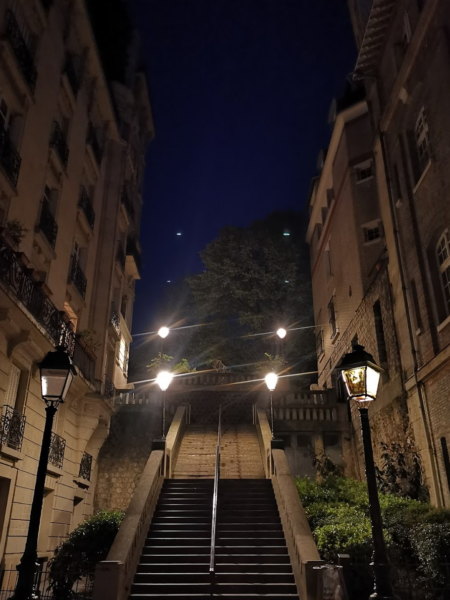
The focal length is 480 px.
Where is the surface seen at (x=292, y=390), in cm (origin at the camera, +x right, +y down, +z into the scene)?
(317, 422, 2227)

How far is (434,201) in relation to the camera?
13.2m

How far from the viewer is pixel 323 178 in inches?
1134

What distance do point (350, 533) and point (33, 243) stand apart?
11.1 meters

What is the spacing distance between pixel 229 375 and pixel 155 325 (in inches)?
944

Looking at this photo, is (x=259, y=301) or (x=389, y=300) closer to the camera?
(x=389, y=300)

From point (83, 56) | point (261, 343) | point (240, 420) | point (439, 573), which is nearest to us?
point (439, 573)

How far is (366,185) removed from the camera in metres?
22.0

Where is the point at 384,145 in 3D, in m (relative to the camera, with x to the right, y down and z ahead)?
(5.67, -5.50, 17.17)

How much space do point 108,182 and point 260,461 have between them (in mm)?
13652

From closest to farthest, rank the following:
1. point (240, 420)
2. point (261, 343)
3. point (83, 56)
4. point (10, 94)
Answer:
point (10, 94)
point (83, 56)
point (240, 420)
point (261, 343)

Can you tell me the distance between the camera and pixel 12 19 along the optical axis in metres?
12.9

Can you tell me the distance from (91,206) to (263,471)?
12.0 m

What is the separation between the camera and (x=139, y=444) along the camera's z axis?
1932 cm

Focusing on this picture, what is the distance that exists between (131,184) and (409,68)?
15.8 meters

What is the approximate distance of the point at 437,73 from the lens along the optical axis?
13.2 metres

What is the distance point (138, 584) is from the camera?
9175 mm

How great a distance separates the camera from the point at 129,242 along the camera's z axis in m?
24.8

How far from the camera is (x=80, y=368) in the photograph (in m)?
14.9

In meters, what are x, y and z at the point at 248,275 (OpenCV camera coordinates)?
(1.77, -1.81, 35.30)

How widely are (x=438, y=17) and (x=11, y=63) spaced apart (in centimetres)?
1150

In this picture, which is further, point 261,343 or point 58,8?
point 261,343

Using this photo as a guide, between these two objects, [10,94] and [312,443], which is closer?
[10,94]
